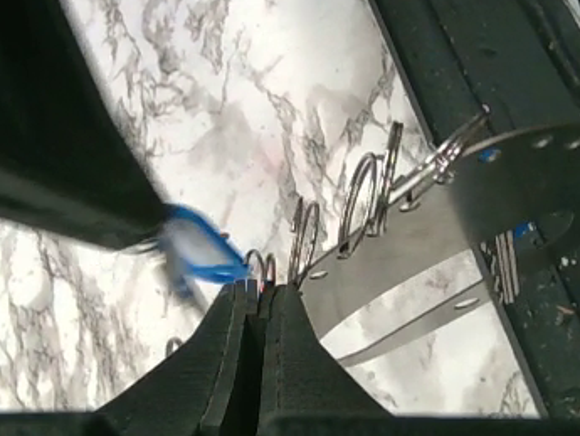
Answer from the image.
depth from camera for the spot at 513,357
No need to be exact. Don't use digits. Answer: twenty-nine centimetres
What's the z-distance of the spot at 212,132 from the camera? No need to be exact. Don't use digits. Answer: forty-four centimetres
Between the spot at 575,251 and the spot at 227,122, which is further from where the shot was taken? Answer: the spot at 227,122
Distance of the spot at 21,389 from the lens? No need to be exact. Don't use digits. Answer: forty-eight centimetres
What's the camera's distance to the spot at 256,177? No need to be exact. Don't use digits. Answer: forty-one centimetres
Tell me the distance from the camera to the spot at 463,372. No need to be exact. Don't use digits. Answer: thirty centimetres
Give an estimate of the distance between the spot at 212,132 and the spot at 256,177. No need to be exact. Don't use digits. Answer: six centimetres
